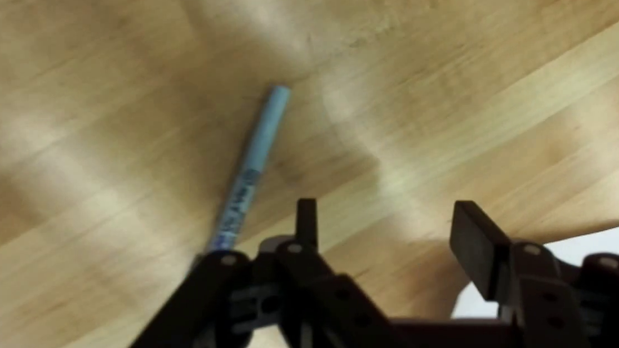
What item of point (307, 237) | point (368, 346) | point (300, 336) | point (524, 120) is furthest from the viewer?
point (524, 120)

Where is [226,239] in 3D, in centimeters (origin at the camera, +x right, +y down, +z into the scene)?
(-3.6, 2.9, 17.8)

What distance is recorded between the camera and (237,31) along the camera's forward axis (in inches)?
6.73

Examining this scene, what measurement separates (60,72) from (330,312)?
14.3cm

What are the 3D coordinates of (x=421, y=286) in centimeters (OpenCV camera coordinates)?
(6.1, 6.1, 21.9)

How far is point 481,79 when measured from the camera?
0.201 metres

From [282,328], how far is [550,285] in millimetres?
72

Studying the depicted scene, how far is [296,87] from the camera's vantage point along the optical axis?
181 millimetres

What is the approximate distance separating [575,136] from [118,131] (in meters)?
0.230

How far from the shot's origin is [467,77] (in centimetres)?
19.9

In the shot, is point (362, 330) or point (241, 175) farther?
point (241, 175)

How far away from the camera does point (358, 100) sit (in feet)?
0.619

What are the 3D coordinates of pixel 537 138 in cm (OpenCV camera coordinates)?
(12.1, -1.9, 21.6)

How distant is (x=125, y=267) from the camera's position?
0.598ft

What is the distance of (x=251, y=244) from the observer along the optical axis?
7.60 inches

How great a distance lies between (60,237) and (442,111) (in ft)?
0.596

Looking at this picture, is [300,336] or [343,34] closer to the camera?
[300,336]

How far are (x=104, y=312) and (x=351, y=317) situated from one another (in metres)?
0.145

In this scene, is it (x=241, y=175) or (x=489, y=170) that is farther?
(x=489, y=170)

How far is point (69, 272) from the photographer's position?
0.582ft

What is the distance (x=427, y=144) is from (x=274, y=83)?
3.19 inches

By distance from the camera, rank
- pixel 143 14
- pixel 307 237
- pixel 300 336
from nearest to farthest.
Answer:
pixel 300 336
pixel 307 237
pixel 143 14

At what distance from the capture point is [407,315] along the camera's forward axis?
222mm
